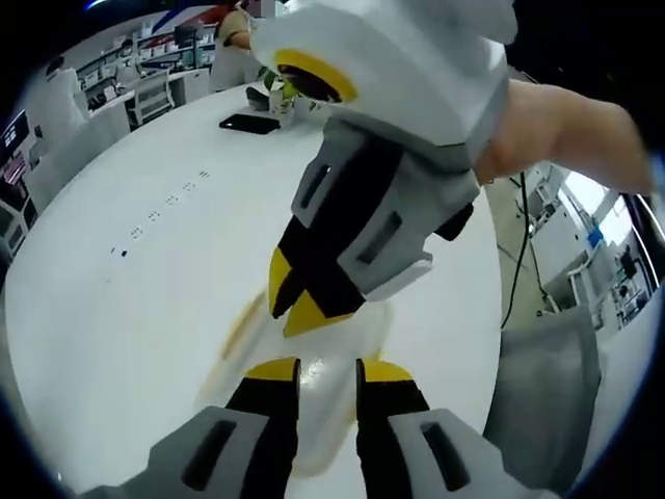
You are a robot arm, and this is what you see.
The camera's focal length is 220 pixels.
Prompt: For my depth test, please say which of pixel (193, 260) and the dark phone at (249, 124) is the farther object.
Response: The dark phone at (249, 124).

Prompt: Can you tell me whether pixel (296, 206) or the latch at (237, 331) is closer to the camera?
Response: Pixel (296, 206).

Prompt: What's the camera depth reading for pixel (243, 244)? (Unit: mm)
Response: Roughly 278 mm.

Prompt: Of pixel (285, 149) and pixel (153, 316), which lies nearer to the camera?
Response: Pixel (153, 316).

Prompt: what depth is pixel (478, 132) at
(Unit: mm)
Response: Roughly 41 mm.

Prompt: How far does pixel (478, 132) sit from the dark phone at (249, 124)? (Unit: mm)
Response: Roughly 603 mm.

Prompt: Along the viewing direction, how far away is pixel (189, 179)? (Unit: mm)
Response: Roughly 337 mm.

